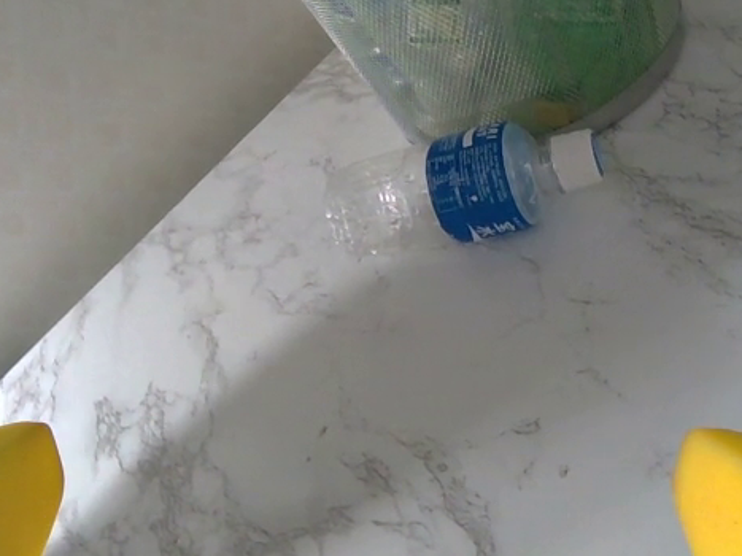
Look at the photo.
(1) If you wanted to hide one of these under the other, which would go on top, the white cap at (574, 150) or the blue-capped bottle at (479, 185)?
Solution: The blue-capped bottle.
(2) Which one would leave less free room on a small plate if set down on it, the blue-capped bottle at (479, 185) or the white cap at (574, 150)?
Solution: The blue-capped bottle.
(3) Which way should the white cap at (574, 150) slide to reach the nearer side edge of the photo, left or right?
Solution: Right.
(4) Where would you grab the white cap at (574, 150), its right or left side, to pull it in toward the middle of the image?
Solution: Left.
